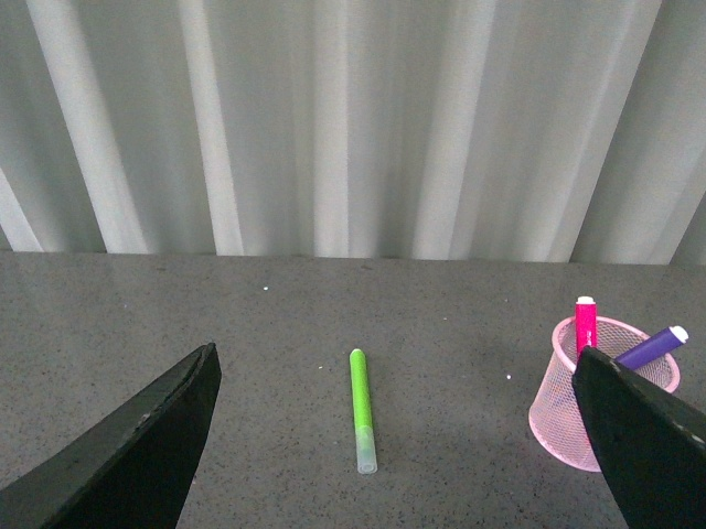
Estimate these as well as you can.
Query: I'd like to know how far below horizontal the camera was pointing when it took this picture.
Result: 31 deg
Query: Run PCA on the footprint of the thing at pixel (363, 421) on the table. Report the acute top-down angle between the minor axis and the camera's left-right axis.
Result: 5 deg
